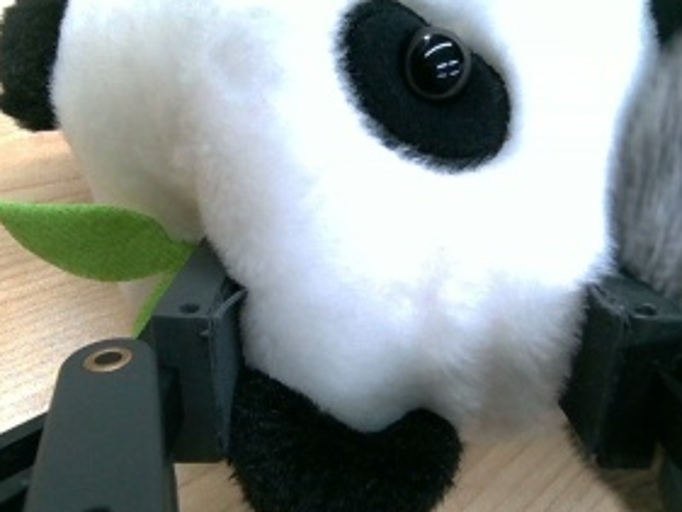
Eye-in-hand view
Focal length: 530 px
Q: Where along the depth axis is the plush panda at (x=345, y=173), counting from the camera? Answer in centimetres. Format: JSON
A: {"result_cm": 9.2}
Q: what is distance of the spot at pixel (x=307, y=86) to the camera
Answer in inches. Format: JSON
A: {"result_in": 3.6}
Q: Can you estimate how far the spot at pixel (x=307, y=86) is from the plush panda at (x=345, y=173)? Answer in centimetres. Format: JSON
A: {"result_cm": 1.6}
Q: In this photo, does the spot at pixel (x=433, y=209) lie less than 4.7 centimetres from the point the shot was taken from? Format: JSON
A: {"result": false}
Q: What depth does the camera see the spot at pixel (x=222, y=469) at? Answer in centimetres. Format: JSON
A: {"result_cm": 12.6}
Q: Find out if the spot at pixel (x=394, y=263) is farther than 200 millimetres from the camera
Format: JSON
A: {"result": false}
